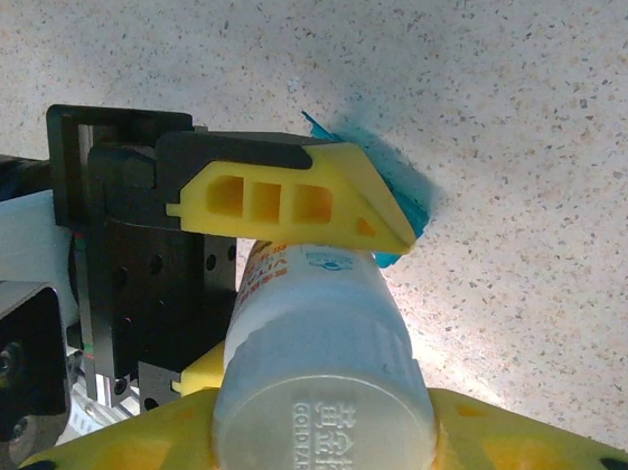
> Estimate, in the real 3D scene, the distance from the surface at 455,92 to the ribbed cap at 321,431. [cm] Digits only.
22.1
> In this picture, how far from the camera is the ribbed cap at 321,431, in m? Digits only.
0.074
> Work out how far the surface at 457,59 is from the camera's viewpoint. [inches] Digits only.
9.5
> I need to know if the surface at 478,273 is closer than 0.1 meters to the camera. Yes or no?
No.
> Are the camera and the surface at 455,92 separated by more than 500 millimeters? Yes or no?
No.
